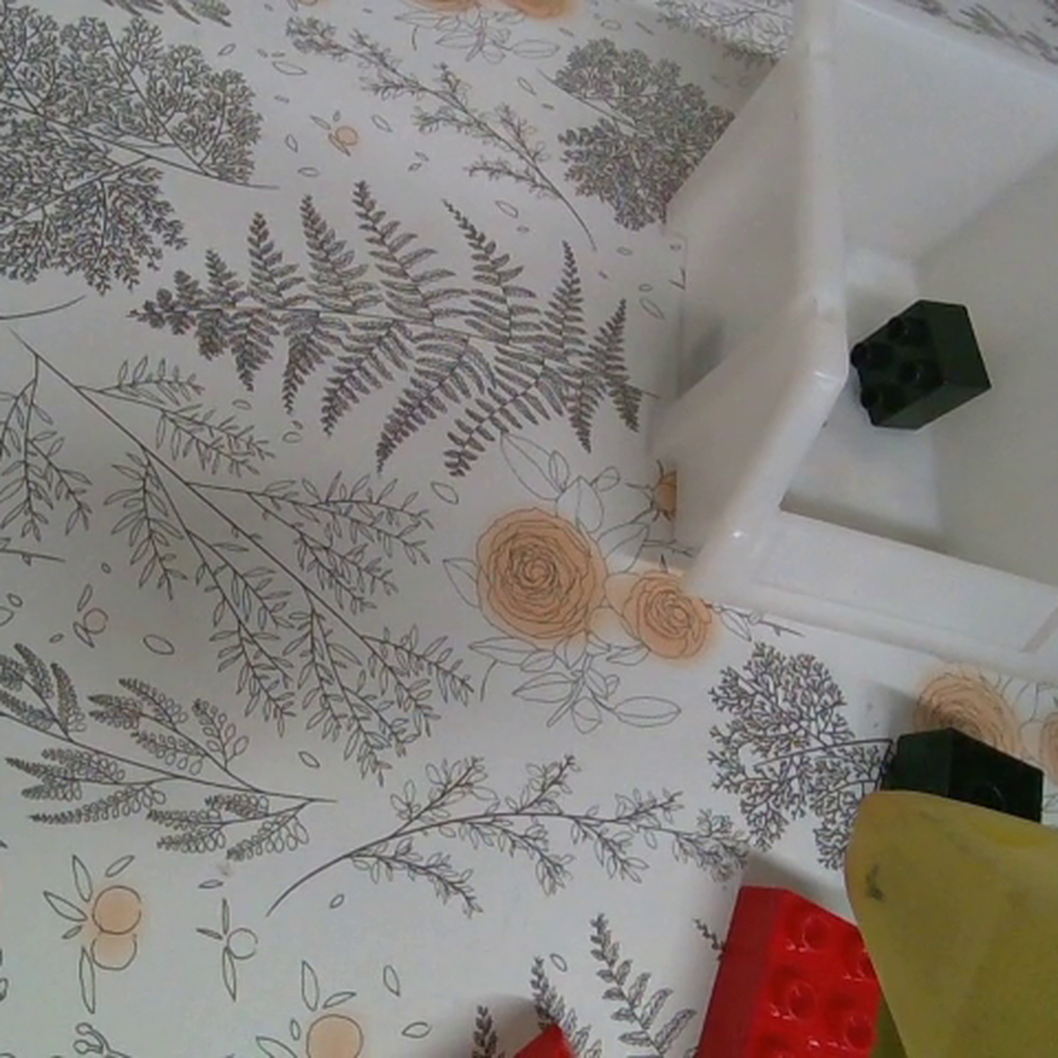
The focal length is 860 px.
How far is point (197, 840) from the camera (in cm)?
20.3
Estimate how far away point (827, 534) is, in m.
0.222
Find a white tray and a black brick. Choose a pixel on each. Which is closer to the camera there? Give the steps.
White tray: pixel (748, 441), depth ≈ 21.5 cm
Black brick: pixel (922, 360), depth ≈ 27.5 cm
Compare the depths: 21.5 < 27.5
Answer: white tray
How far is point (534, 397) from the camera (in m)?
0.269
